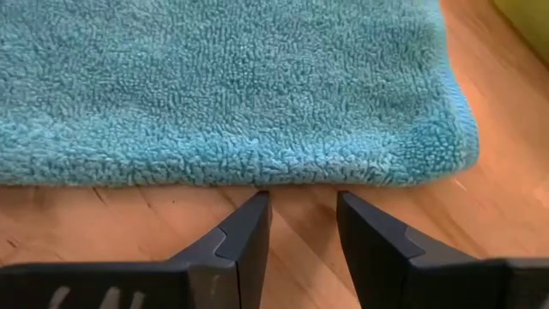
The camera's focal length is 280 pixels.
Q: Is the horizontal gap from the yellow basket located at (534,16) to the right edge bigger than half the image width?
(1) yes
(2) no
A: 2
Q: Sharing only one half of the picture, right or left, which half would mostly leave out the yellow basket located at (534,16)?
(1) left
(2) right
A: 1
